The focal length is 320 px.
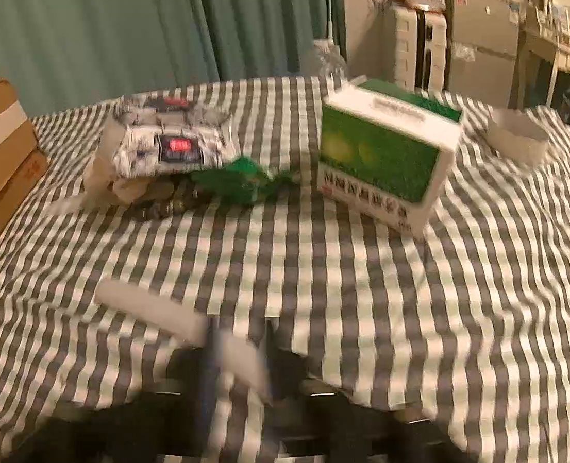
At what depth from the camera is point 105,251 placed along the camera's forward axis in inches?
8.75

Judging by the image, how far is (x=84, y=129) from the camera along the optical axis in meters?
0.379

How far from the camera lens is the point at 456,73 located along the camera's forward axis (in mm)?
1228

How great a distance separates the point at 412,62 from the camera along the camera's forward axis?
4.112 feet

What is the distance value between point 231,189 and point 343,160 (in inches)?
3.17

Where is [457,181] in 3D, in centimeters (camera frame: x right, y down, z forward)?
(15.4, -4.4, 25.0)

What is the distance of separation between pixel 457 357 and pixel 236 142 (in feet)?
0.780

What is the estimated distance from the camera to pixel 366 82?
21.2 cm

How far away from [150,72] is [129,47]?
0.702 ft

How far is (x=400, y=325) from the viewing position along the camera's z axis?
0.533 feet

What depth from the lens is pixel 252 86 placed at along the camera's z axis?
0.375m

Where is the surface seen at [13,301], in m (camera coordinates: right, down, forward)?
(-0.221, 0.057, 0.185)

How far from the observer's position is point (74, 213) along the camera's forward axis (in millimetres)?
257

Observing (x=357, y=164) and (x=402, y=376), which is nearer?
(x=402, y=376)

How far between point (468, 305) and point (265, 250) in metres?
0.137

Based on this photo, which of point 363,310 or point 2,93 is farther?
point 2,93

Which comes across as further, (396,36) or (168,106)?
(396,36)

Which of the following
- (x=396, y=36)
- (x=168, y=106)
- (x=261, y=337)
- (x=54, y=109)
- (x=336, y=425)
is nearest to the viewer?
(x=336, y=425)

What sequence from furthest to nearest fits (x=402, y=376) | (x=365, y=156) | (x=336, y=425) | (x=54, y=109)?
(x=54, y=109) > (x=365, y=156) > (x=402, y=376) > (x=336, y=425)

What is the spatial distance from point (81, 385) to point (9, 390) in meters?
0.069

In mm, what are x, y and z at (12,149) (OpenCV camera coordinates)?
(-304, -100, 253)

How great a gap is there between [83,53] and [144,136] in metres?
1.042

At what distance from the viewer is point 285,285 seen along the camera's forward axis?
0.637 ft
